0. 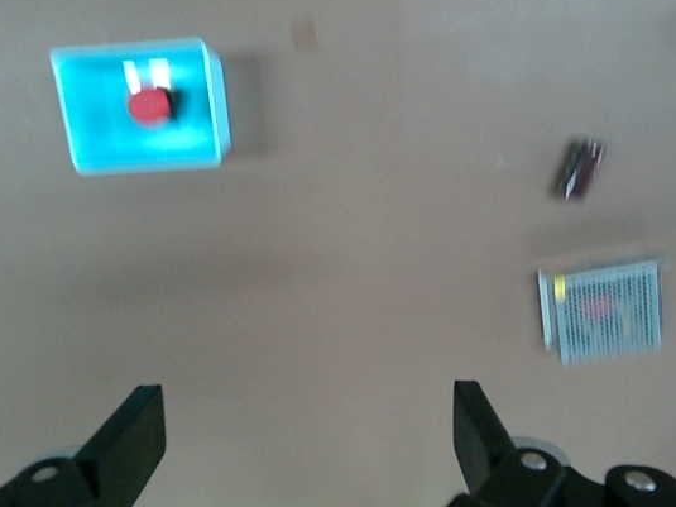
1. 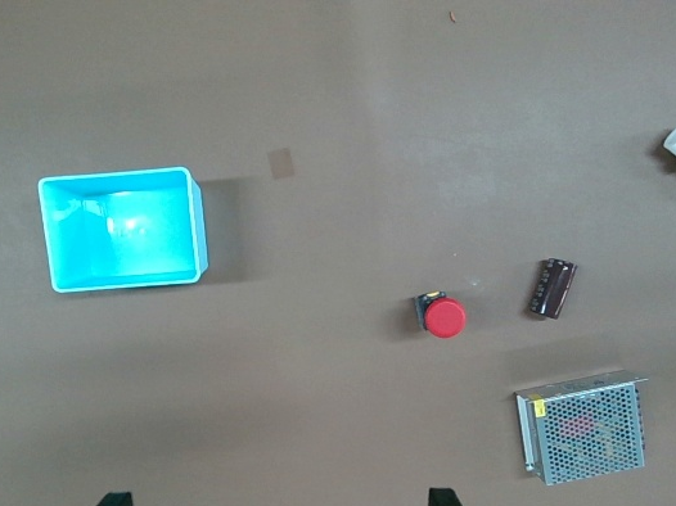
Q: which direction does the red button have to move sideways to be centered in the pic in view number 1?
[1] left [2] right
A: 1
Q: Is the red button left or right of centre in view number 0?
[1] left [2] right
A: 1
